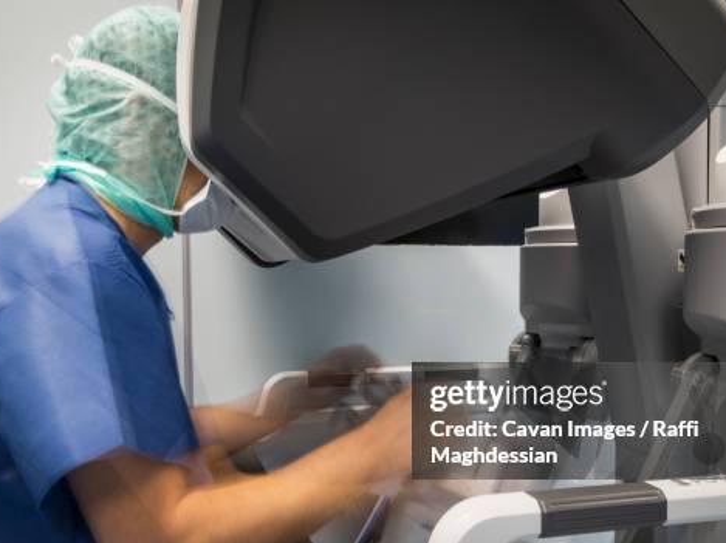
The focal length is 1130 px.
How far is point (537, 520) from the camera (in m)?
1.126
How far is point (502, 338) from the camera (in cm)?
162.3
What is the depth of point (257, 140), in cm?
97.7
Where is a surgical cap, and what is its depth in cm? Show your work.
Pixel: (124, 104)
Endpoints: (121, 11), (163, 220)
Apparent size = √((163 − 121)² + (220 − 11)²) = 213 px
Real size ≈ 24.5 cm
Depth = focal length × real size ÷ apparent size = 1130 × 24.5 ÷ 213 = 130.0 cm
